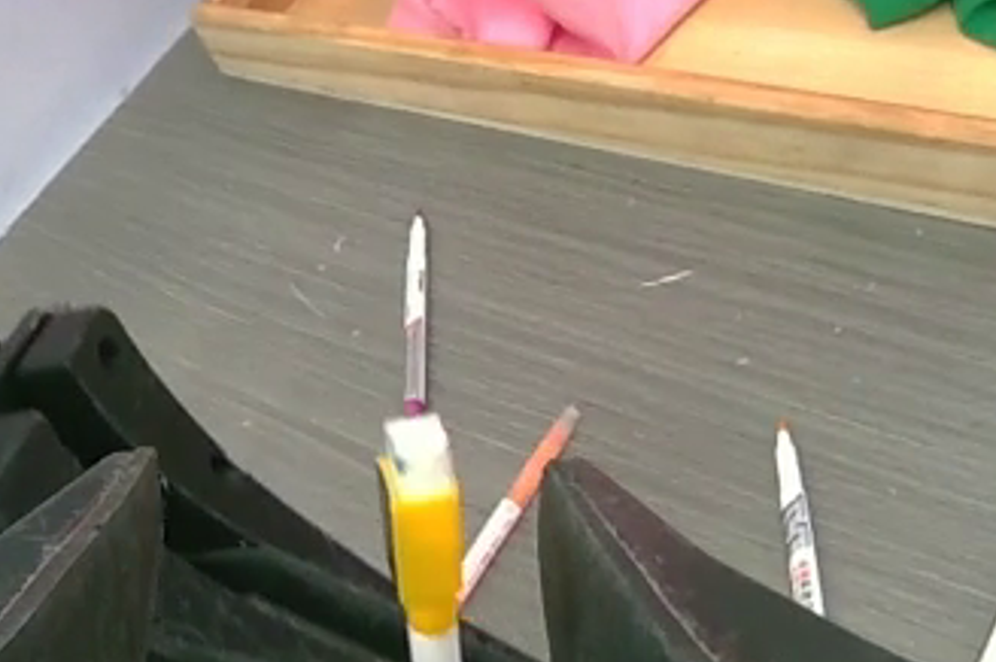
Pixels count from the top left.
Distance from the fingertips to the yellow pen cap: 0.04 m.
